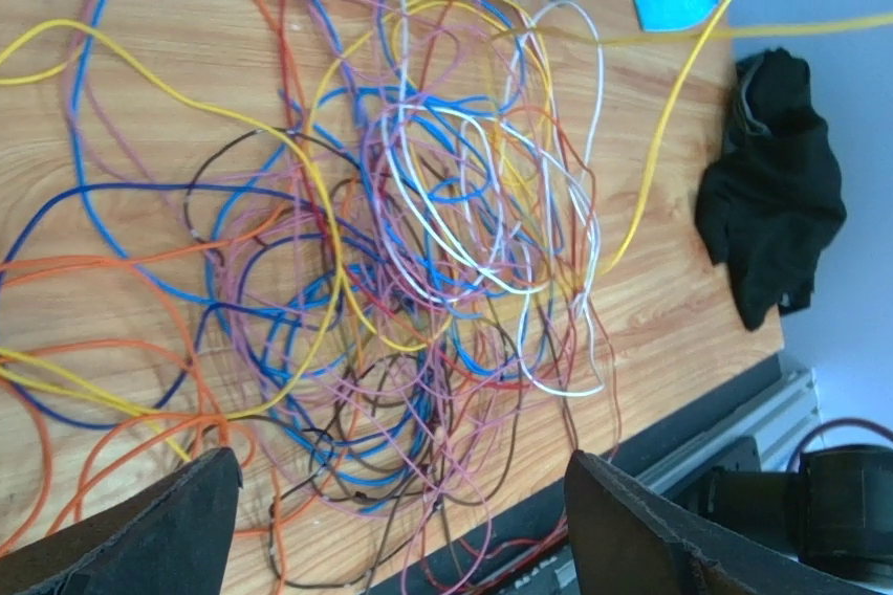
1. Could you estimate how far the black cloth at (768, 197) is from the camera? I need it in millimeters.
~587 millimeters
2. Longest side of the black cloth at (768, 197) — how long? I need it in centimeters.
~22 centimeters
